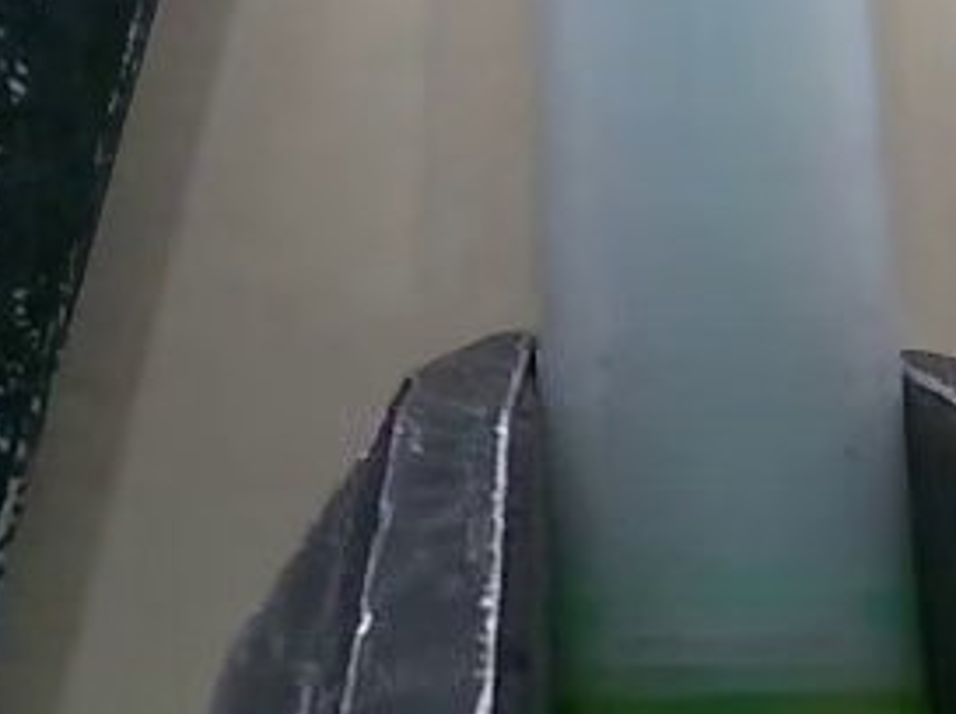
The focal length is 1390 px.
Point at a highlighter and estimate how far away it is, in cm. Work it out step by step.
Pixel: (691, 169)
Edge pixels: (540, 375), (901, 371)
Apparent size = √((901 - 540)² + (375 - 371)²) = 361 px
Actual size ≈ 2.3 cm
Distance = focal length · actual size / apparent size = 1390 · 2.3 / 361 = 8.9 cm
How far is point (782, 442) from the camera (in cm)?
8.4
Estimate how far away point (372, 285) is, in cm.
10.6
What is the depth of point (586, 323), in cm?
8.8
